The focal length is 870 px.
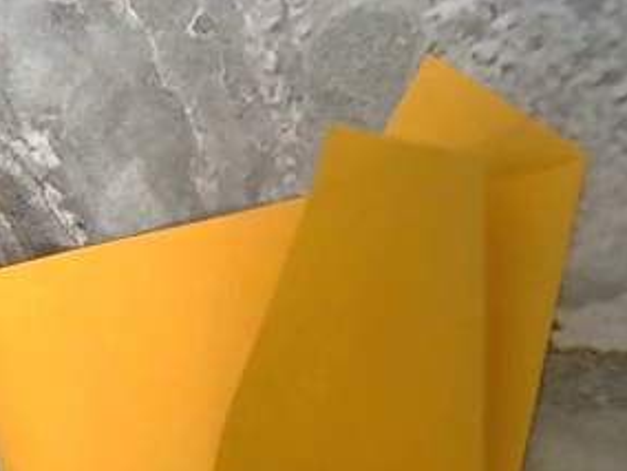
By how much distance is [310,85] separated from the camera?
7.5 cm

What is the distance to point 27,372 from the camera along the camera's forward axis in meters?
0.101

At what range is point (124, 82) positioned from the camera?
85 millimetres

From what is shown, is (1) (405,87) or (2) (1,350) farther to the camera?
(2) (1,350)

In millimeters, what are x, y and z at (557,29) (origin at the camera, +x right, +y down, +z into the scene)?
(17, -14, 63)

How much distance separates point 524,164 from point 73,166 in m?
0.048

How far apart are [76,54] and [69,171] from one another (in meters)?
0.013

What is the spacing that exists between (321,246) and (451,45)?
2.0cm

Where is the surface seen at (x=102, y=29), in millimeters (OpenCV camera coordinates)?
(-21, -20, 85)

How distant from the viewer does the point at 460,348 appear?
0.234ft

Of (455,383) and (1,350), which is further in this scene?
(1,350)

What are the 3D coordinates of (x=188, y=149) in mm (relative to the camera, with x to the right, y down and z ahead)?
(-12, -8, 83)

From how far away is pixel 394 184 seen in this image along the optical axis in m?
0.071

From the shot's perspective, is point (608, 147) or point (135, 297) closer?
point (608, 147)

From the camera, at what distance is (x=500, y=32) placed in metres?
0.066

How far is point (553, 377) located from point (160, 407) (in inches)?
1.63

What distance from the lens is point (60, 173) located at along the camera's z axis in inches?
3.65

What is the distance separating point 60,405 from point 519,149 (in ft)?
0.201

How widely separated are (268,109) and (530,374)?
0.031m

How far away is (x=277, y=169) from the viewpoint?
0.078m

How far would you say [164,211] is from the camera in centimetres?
8.6
